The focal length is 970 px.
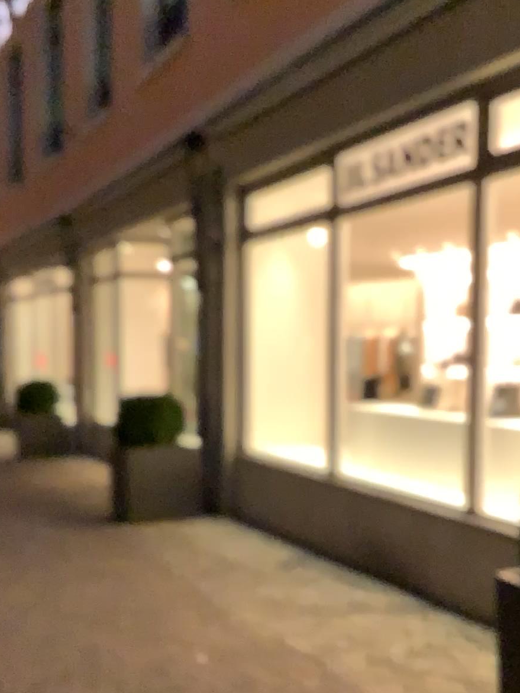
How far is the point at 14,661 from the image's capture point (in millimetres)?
4099

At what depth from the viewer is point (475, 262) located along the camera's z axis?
468 centimetres

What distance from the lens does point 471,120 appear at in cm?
469

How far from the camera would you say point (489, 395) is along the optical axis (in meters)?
4.74

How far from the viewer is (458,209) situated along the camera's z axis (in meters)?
4.83

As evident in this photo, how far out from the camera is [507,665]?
109 inches

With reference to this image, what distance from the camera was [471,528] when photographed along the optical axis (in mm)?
4560

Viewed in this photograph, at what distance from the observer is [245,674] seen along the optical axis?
12.6 ft
